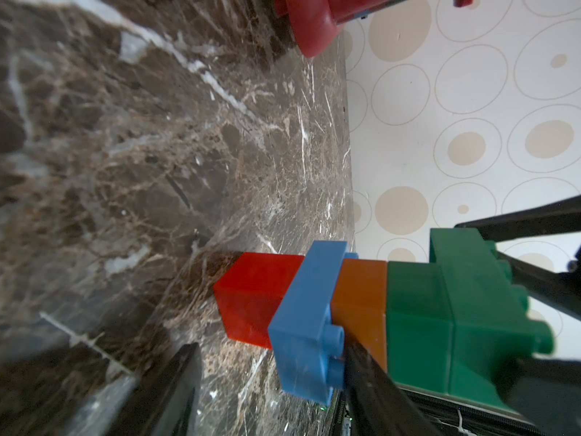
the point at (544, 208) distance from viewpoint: 122 mm
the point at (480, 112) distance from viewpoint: 481 mm
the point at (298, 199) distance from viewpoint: 230 mm
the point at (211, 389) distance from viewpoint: 115 mm
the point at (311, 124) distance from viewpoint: 271 mm
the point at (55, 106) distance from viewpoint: 60 mm
